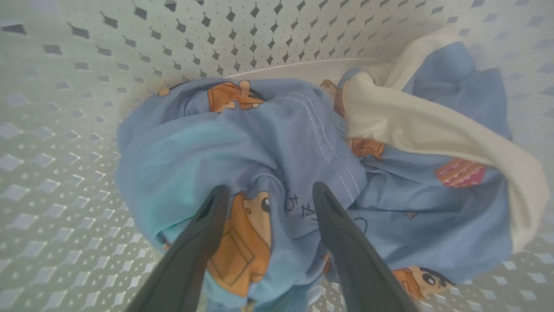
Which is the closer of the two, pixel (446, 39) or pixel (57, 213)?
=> pixel (57, 213)
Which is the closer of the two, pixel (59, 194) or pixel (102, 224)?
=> pixel (59, 194)
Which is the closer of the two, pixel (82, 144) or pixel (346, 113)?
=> pixel (82, 144)
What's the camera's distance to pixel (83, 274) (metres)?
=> 0.101
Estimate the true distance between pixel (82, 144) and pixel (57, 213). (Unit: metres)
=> 0.034
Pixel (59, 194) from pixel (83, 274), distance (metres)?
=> 0.042
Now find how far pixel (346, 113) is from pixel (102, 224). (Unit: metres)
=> 0.158
